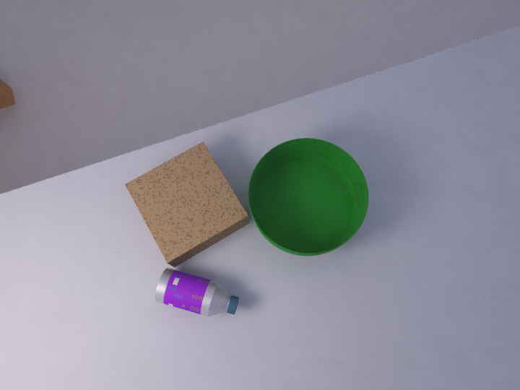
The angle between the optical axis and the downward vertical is 16°.
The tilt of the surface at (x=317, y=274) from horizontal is 0°.
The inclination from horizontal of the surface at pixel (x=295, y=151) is 81°.
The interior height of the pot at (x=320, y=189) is 7.6 centimeters.
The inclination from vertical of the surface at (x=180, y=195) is 90°.
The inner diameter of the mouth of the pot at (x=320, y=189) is 20.3 centimeters.
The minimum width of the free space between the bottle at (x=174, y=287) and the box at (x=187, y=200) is 0.5 centimeters.
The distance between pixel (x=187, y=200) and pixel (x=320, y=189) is 24.9 centimeters.
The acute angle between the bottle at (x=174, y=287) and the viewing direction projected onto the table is 73°.
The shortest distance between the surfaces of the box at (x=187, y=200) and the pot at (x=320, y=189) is 0.5 centimeters.
